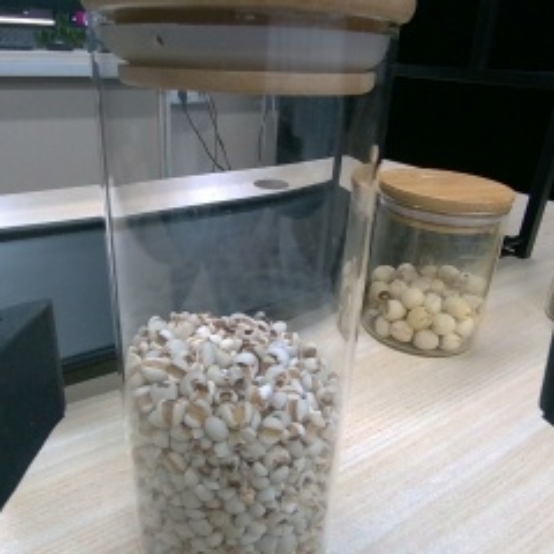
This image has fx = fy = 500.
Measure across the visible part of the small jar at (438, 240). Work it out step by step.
True size ≈ 12.3 cm
Edge pixels: (422, 355), (449, 172)
Apparent size = √((449 - 422)² + (355 - 172)²) = 185 px
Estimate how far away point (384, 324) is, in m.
0.324
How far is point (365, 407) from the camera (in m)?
0.266
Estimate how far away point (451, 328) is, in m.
0.313
